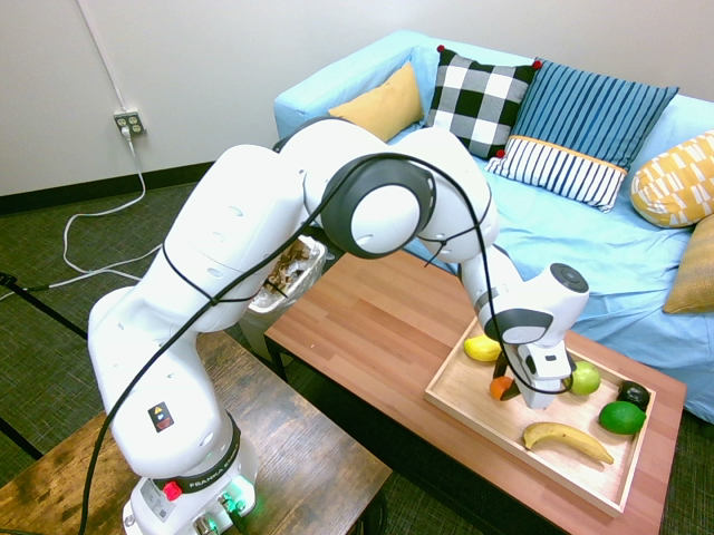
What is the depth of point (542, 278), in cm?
73.4
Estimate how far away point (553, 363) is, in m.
0.79
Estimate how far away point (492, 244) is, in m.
0.56
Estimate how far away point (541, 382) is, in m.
0.80
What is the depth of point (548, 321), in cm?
72.2
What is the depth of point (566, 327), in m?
0.76
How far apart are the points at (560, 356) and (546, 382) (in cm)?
5.4
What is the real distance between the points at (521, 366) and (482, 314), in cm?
18.7
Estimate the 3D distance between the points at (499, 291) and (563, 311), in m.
0.11
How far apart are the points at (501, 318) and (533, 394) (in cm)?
20.7
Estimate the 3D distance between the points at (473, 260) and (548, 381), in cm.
37.0
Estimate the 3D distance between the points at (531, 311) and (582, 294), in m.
0.09
